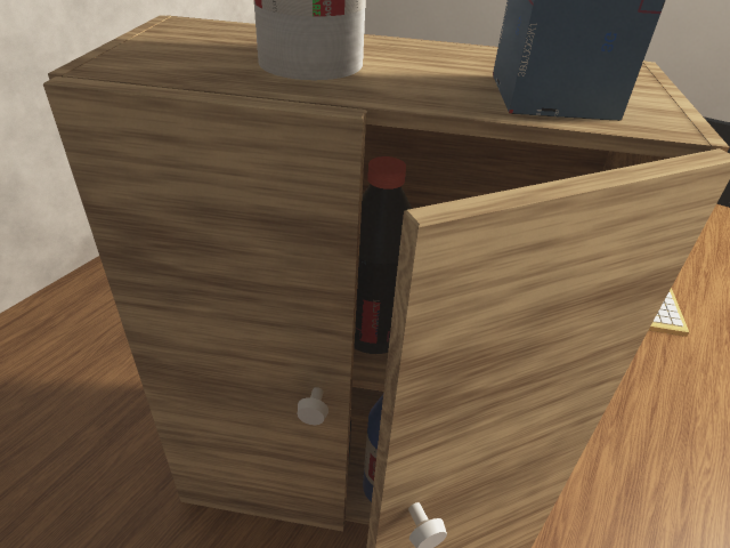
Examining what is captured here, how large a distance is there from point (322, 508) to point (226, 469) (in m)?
0.119

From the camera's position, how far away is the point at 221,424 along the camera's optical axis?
0.536 metres

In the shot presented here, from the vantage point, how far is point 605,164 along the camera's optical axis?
1.597ft

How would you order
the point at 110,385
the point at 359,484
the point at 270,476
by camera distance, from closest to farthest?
the point at 270,476, the point at 359,484, the point at 110,385

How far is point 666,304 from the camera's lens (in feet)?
3.208

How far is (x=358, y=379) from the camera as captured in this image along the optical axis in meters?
0.485

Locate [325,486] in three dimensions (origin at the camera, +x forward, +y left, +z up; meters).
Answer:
(0.580, 0.043, -0.233)

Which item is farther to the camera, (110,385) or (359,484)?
(110,385)

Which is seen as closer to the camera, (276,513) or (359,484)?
(276,513)

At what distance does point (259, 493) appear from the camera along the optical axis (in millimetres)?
612

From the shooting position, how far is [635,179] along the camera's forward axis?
27.0 cm

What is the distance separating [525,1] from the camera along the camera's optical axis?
0.308 metres

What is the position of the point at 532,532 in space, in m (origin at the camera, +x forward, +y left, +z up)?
(0.561, -0.177, -0.273)

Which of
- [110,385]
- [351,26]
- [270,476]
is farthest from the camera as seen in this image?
[110,385]

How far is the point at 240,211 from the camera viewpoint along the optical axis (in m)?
0.370

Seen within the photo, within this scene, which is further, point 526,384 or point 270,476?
point 270,476

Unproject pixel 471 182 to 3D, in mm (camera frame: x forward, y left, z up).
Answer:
(520, -105, 90)

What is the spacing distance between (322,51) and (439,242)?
0.183 meters

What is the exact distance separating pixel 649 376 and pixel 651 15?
2.337ft

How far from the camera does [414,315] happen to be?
262 mm

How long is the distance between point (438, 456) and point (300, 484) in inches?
10.76

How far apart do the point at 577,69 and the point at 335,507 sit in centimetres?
50.9

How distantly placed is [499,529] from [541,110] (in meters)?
0.392
